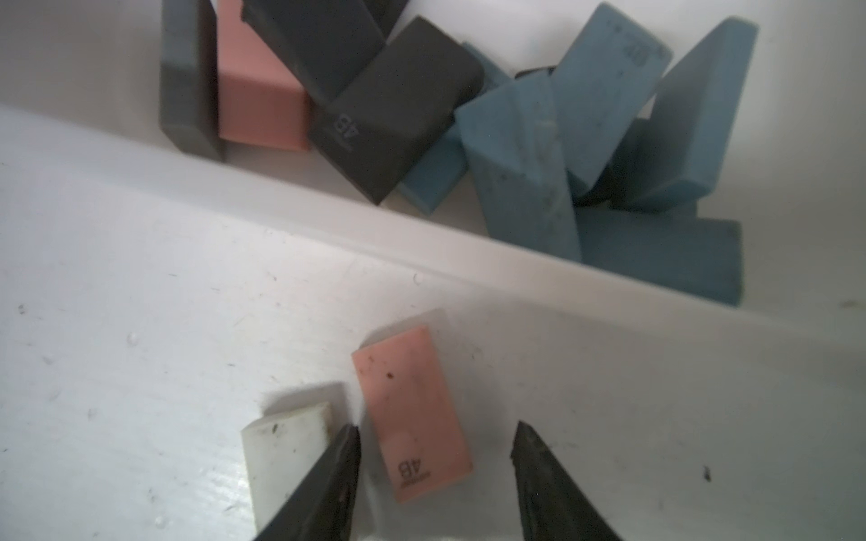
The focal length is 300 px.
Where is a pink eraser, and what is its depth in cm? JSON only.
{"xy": [412, 412], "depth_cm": 9.3}
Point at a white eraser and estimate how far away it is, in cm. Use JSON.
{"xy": [290, 460], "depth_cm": 9.1}
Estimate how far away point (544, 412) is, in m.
0.103
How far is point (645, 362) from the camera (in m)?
0.106
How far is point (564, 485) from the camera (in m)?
0.069
